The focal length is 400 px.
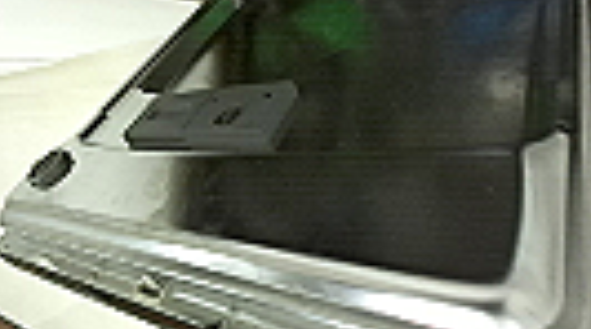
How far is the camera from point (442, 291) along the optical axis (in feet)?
0.56

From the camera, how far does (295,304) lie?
0.21 m

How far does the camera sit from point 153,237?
28.8 cm

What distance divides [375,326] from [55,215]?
330 millimetres

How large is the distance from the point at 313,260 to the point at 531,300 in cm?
9.6

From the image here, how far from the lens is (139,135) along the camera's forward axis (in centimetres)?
42.8

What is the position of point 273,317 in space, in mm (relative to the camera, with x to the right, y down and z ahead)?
(-11, 79, 210)

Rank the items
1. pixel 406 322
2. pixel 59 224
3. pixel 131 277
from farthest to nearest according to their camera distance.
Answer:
pixel 59 224
pixel 131 277
pixel 406 322

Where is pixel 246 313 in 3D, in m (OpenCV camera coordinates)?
(-0.026, 0.080, 0.220)

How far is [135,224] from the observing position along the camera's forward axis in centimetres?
31.1

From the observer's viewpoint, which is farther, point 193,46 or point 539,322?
point 193,46

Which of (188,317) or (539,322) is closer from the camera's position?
(539,322)

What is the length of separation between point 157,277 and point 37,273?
0.18m

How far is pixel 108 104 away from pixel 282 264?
40.2 cm

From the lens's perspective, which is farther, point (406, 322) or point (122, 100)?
point (122, 100)

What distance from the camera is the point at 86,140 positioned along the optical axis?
0.48 meters

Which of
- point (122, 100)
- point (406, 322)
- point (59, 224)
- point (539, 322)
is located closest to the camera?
point (539, 322)

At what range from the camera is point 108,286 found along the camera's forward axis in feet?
1.02

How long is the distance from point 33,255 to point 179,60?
31.6cm

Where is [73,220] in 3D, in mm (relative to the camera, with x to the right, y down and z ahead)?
(-202, 50, 368)

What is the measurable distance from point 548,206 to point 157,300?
0.765 feet

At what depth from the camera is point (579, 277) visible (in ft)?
0.51

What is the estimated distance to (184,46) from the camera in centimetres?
59.6
